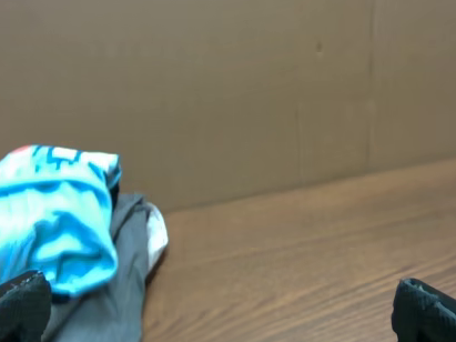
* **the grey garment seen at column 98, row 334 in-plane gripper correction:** 12cm left, then 23cm down
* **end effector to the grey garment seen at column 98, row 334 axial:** 17cm
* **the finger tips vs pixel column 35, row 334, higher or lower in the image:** higher
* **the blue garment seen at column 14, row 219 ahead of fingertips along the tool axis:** 20cm
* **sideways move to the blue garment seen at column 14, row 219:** 19cm left
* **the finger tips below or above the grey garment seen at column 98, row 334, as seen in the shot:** above
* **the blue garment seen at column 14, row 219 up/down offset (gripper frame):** 11cm down
